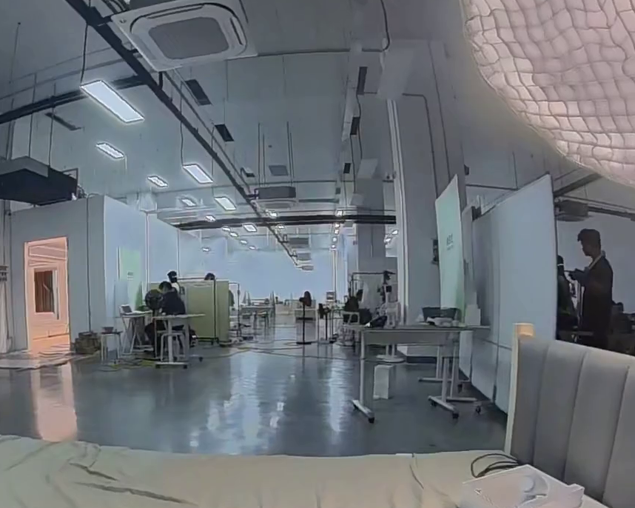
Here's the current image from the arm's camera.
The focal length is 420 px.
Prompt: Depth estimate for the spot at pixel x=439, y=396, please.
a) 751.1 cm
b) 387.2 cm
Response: b

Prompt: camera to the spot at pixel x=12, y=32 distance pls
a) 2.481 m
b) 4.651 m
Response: b

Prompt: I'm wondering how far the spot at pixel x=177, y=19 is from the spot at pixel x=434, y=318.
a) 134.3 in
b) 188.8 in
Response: a

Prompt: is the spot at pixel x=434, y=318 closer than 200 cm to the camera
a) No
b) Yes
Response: a

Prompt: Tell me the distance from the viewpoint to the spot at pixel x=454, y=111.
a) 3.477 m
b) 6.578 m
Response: b

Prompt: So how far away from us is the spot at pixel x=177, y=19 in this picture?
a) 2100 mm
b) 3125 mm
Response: b

